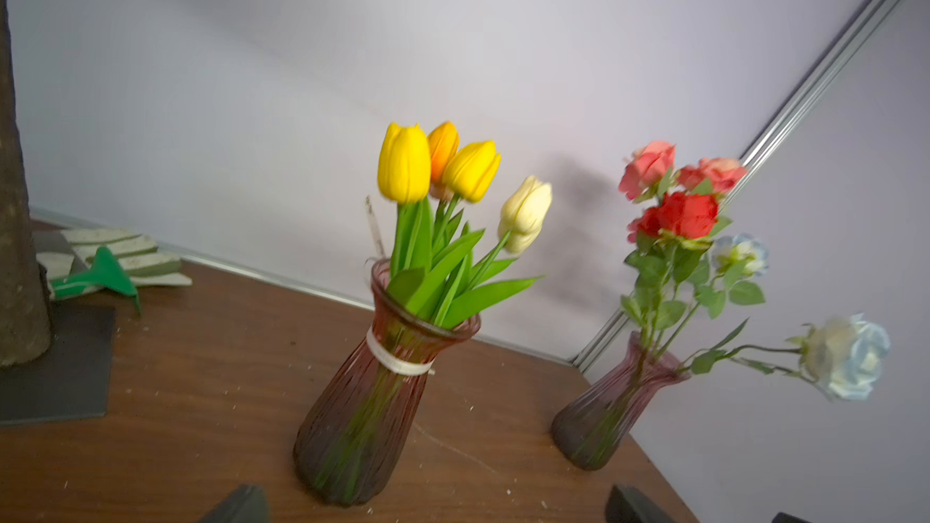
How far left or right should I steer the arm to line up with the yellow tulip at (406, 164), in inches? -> 0.6 inches left or so.
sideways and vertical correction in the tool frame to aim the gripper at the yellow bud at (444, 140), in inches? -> Move the gripper 0.4 inches right and 2.4 inches up.
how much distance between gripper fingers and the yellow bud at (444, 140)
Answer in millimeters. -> 238 millimeters from the fingertips.
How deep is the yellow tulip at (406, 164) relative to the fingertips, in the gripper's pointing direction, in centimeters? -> Roughly 16.1 centimeters.
